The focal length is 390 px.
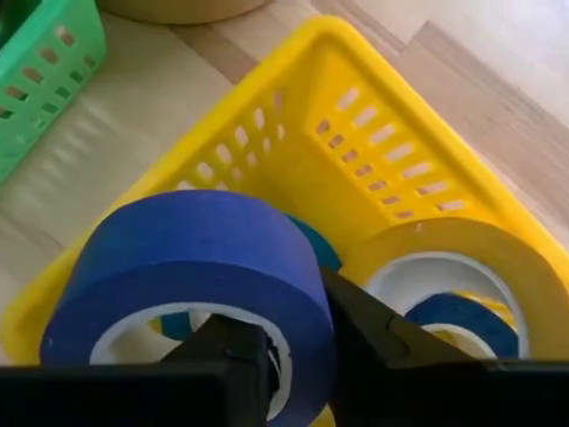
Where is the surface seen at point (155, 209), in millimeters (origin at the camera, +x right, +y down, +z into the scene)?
(-25, -1, 73)

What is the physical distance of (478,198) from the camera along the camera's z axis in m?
0.100

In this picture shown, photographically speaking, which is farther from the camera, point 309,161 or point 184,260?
point 309,161

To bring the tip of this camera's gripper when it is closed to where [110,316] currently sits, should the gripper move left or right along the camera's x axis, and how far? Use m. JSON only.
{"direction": "left", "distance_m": 0.034}

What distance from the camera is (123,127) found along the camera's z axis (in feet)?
0.471

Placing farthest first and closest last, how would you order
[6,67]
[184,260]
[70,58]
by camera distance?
[70,58] > [6,67] > [184,260]

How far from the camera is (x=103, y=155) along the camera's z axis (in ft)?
0.468

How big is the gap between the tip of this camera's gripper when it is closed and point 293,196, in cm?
4.4

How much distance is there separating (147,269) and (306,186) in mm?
91

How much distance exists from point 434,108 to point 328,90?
6.1 cm

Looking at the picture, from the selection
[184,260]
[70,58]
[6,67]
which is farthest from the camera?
[70,58]

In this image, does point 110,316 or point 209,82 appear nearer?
point 110,316

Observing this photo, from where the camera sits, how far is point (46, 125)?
133 millimetres

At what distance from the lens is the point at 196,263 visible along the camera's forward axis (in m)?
0.062

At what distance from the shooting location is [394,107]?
0.320ft

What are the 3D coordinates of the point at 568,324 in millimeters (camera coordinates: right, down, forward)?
(60, 24, 85)

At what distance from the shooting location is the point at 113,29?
0.143 meters

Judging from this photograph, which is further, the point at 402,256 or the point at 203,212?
the point at 402,256

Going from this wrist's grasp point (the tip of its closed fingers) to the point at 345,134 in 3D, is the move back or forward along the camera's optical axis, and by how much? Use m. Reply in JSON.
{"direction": "forward", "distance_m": 0.020}

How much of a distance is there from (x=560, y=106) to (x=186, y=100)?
149 millimetres

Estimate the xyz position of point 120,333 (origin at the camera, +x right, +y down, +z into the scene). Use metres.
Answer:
(-0.030, 0.022, 0.067)

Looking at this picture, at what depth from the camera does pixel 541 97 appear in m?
0.159

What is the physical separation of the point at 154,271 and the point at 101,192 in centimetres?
9.6

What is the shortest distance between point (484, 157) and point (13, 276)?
0.621 feet

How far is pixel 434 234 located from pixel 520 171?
0.282ft

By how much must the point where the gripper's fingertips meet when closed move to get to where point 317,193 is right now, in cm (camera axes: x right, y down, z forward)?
(0.8, -2.6, 3.6)

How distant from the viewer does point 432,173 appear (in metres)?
0.106
